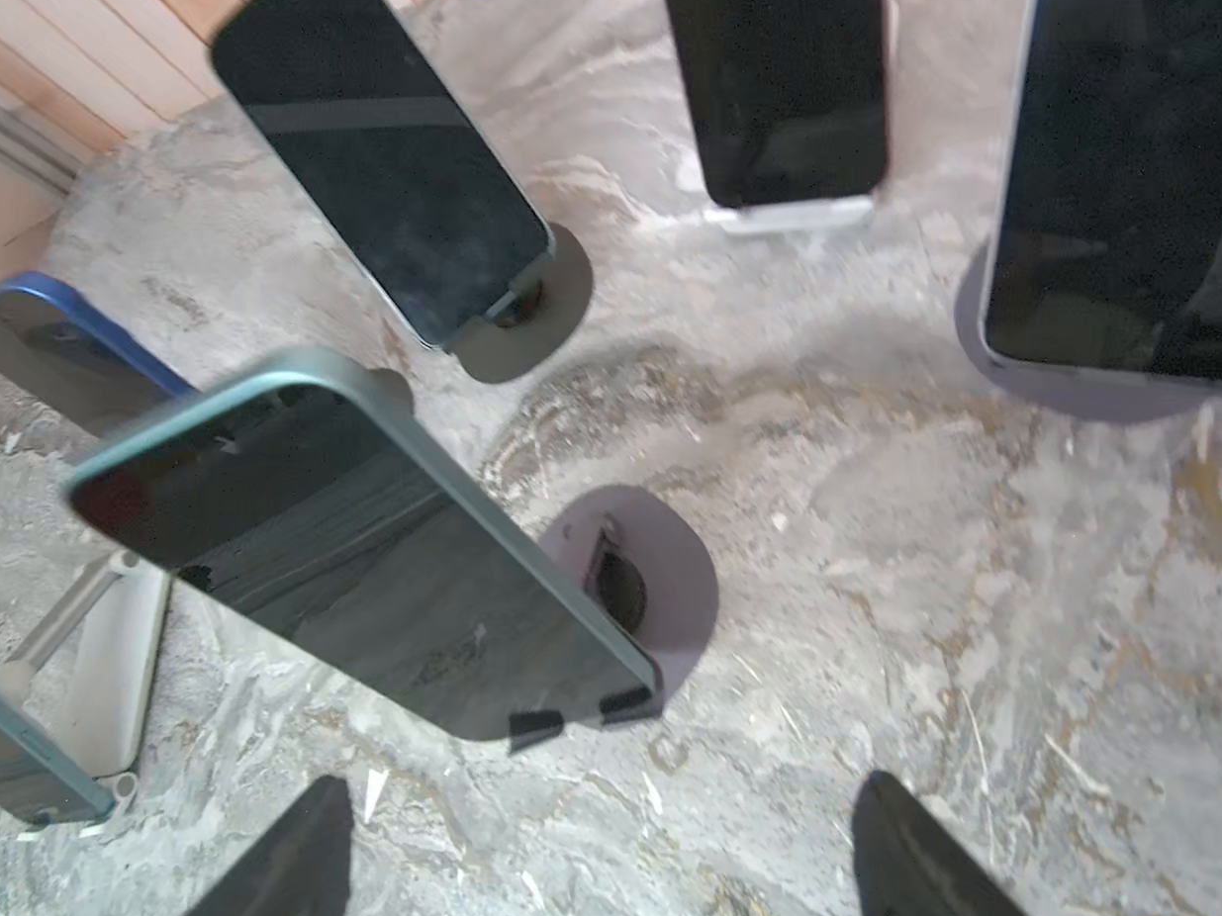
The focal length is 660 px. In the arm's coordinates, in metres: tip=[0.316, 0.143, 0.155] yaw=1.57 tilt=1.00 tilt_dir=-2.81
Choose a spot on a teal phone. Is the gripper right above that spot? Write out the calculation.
Teal phone: pixel (280, 487)
Going straight down, the gripper lands at: (798, 791)
Offset right in the picture ~ -0.056 m
Offset up in the picture ~ 0.050 m
Picture right, in the arm's axes = (cos(yaw), sin(yaw)) = (cos(1.57), sin(1.57)) = (0.001, 1.000)
Picture up, in the arm's axes = (-sin(yaw), cos(yaw)) = (-1.000, 0.001)
Move = offset right * picture right + offset up * picture up = -0.056 * (0.001, 1.000) + 0.050 * (-1.000, 0.001) = (-0.050, -0.056) m
Goal = tip + move = (0.316, 0.143) + (-0.050, -0.056) = (0.266, 0.087) m
Length of the move = sqrt((-0.050)**2 + (-0.056)**2) = 0.075 m
Lined up (within 0.02 m)? 0.075 >= 0.02, so no
